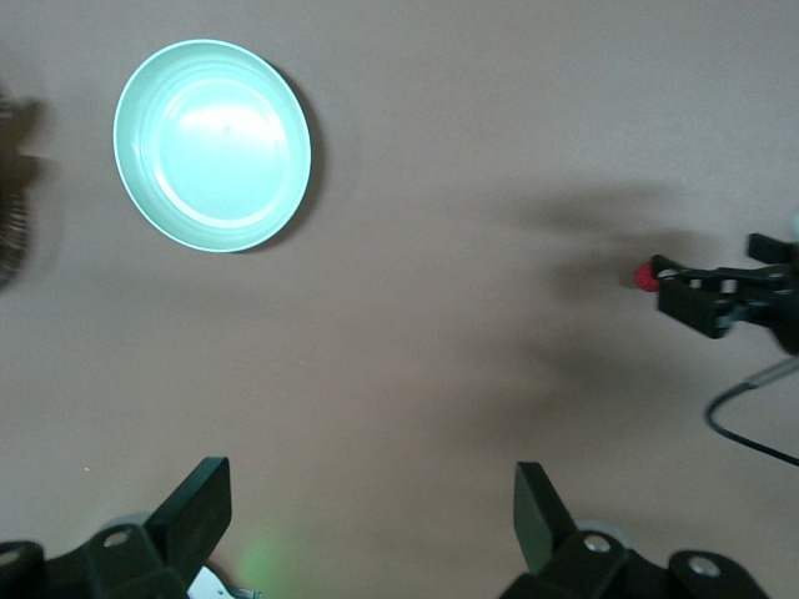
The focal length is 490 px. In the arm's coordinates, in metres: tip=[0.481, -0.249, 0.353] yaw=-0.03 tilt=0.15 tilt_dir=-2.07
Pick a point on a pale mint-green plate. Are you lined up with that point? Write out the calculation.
Pale mint-green plate: at (212, 142)
Going straight down, the gripper lands at: (416, 289)
Gap right in the image ~ -0.202 m
Gap up in the image ~ 0.154 m
Image right, in the arm's axes = (cos(yaw), sin(yaw)) = (cos(-0.03), sin(-0.03)) = (1.000, -0.030)
Image up, in the arm's axes = (-sin(yaw), cos(yaw)) = (0.030, 1.000)
Move = gap right * image right + gap up * image up = -0.202 * (1.000, -0.030) + 0.154 * (0.030, 1.000) = (-0.197, 0.160) m
Target = tip + move = (0.481, -0.249) + (-0.197, 0.160) = (0.284, -0.089) m
Length of the move = sqrt((-0.197)**2 + 0.160**2) = 0.254 m
Lined up (within 0.02 m)? 0.254 >= 0.02, so no
